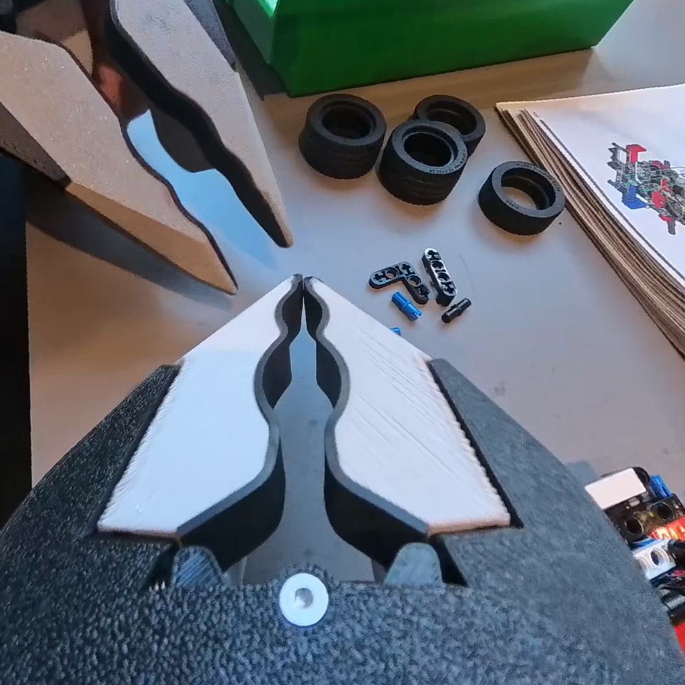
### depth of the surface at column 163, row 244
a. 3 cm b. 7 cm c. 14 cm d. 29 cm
c

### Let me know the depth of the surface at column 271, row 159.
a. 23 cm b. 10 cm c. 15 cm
a

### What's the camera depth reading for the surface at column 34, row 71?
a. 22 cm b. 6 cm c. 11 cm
c

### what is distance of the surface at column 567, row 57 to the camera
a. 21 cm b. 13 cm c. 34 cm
c

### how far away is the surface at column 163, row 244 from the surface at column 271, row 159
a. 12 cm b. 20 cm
a

